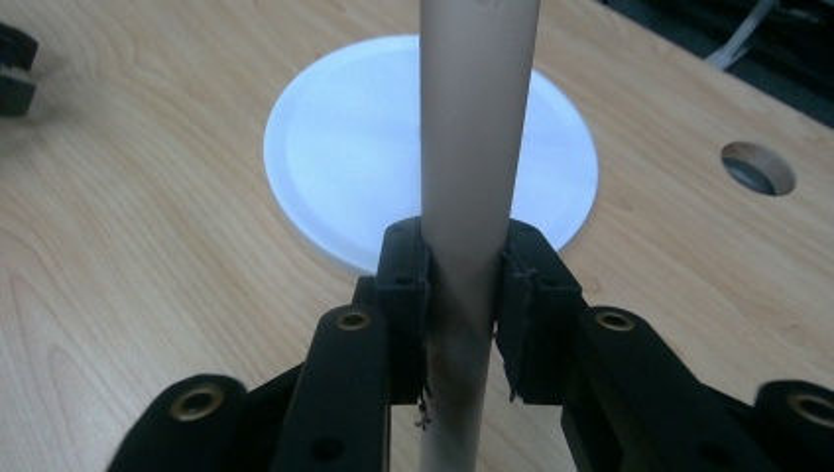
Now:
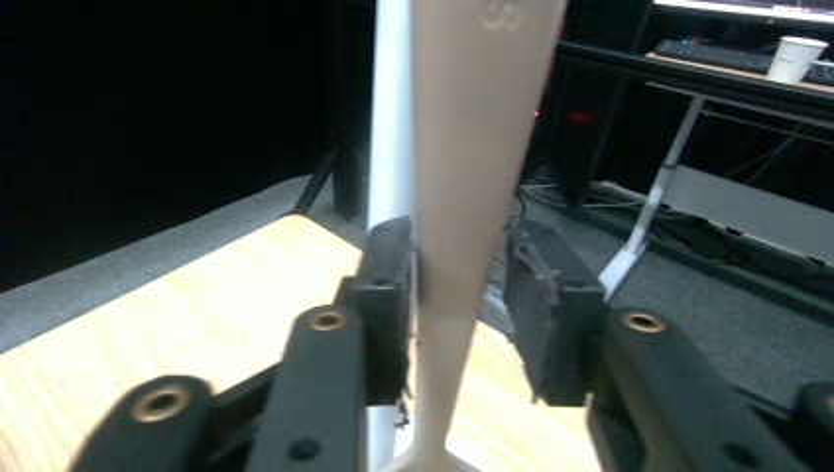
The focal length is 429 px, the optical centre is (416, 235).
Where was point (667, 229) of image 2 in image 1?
[779, 34]
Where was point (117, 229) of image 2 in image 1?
out of view
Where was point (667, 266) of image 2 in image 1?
[767, 77]
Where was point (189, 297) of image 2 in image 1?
out of view
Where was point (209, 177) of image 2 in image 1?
out of view
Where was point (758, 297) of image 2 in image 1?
out of view
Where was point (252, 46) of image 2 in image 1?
out of view
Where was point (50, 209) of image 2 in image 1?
out of view
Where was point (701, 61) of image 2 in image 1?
out of view
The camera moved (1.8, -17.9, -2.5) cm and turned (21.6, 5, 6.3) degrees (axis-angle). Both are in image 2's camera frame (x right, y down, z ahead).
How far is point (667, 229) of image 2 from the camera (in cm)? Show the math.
In image 1: (779, 34)
Lens distortion: small
Without the rotation = (779, 34) rotated by (-21.6, -5, -6.3) degrees = (675, 185)
Shift in y = 185 − 229 = -44 px
Pixels from centre = 185 − 235 = -50 px
Depth = (focal length × move down − pixels from centre × move ahead) / shift = (429 × (-17.9) − (-50) × (-2.5)) / (-44) = (-7679.1 − 125) / (-44) = -7804.1 / (-44) = 177.4 cm
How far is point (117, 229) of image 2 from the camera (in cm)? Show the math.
In image 1: out of view, so can't triangulate
Depth by eye ≈ 121.9 cm
